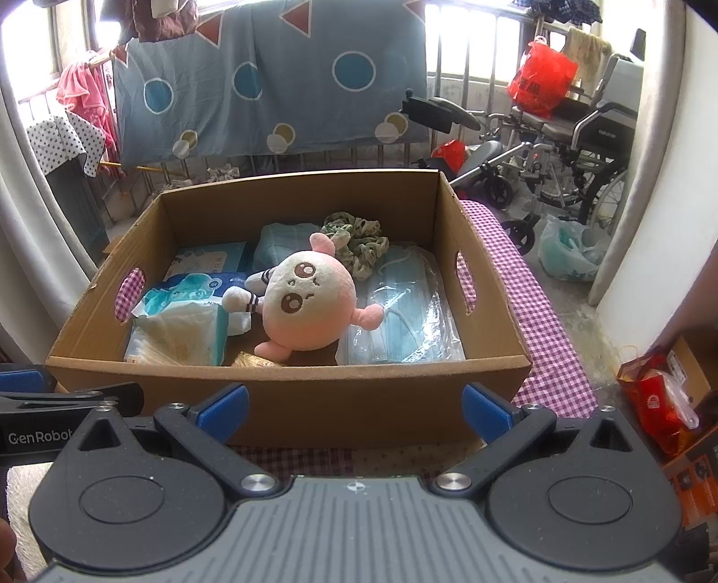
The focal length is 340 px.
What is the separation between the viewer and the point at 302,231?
0.401 m

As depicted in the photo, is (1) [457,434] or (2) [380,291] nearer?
(1) [457,434]

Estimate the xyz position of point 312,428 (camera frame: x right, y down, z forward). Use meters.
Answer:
(-0.034, 0.088, 0.230)

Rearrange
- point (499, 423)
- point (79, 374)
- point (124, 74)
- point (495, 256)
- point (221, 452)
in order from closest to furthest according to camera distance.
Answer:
point (221, 452) < point (499, 423) < point (79, 374) < point (495, 256) < point (124, 74)

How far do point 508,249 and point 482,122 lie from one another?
0.913m

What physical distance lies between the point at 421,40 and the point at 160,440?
1.718 m

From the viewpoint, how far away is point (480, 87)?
135.8cm

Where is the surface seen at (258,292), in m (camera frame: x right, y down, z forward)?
(-0.105, -0.014, 0.340)

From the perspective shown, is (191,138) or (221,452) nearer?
(221,452)

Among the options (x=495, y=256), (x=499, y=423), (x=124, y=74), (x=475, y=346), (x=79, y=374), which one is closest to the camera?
(x=499, y=423)

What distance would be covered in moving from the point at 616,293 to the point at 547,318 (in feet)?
2.435

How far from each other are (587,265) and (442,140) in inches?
40.28

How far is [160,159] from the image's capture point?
5.161 feet

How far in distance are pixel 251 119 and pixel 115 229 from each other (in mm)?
978

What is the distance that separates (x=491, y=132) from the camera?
3.901 feet

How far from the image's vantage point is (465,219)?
31.2 centimetres

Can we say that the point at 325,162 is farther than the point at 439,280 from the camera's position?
Yes

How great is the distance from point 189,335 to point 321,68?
152.5 cm

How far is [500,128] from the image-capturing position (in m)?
1.176

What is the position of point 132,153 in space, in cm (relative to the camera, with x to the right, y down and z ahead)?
(-133.8, -90.5, 150.2)

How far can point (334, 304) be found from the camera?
298 mm

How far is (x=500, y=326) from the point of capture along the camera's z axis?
233 mm

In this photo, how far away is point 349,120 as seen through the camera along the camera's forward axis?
150.4 cm
